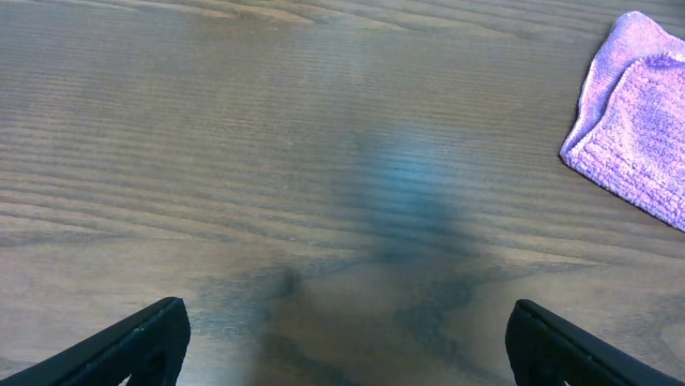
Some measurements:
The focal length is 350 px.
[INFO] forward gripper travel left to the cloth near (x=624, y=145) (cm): 14.5
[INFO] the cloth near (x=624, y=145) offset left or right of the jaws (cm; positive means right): 18.3
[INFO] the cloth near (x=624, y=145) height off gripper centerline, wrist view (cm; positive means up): 0.2
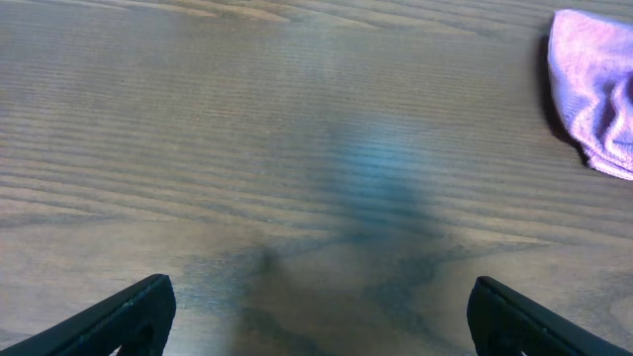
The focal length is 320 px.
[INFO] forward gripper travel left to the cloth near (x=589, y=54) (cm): 20.1
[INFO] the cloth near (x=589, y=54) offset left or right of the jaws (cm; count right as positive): 21.7
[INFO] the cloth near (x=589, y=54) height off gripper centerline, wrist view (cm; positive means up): 4.9
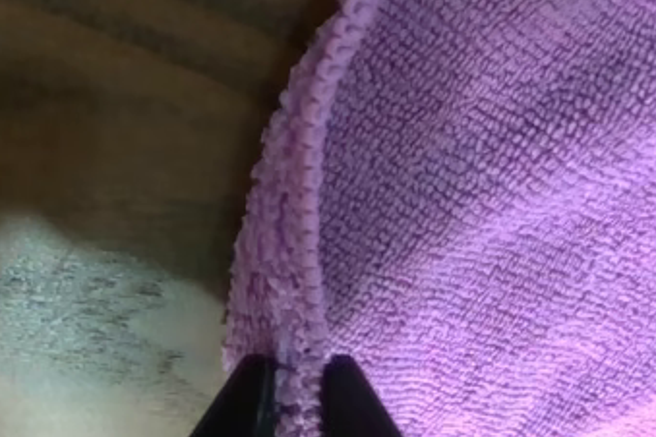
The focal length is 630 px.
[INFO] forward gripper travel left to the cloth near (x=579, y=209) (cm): 2.3
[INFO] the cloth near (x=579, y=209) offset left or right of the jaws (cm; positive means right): 5.0
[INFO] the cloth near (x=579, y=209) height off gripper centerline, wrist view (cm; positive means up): 1.7
